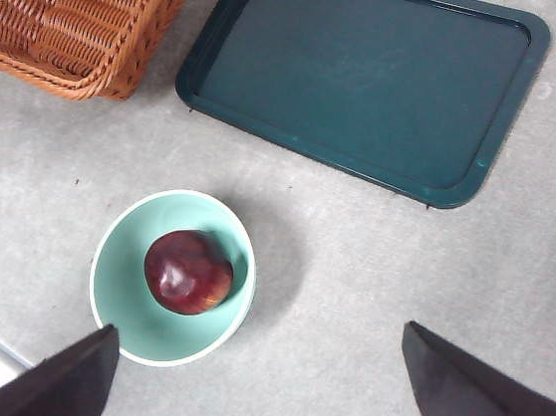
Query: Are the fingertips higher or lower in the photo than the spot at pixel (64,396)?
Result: higher
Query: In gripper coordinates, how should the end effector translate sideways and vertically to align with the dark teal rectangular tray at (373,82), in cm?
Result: right: 8.9 centimeters / up: 5.2 centimeters
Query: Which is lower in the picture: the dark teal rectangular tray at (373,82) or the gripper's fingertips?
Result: the gripper's fingertips
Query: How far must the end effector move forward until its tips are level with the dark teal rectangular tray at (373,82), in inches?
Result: around 10.7 inches
